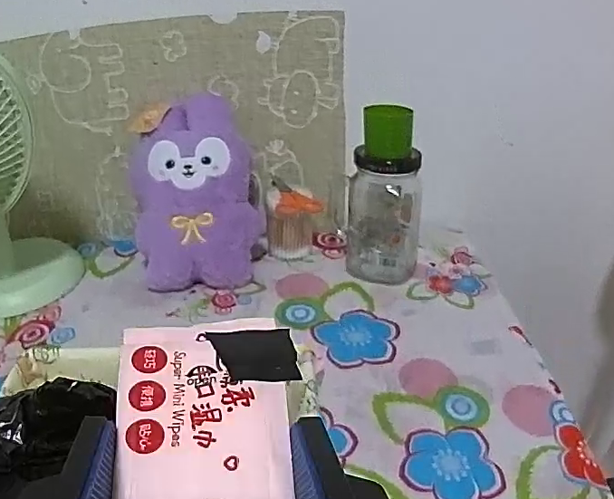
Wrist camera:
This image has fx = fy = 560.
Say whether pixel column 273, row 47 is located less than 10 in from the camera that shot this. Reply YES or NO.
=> NO.
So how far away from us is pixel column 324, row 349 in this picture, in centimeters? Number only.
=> 50.8
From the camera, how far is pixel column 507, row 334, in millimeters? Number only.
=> 530
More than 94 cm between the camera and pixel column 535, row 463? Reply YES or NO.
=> NO.
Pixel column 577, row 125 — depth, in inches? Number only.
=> 27.7
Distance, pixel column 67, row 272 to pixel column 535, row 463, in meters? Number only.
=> 0.532
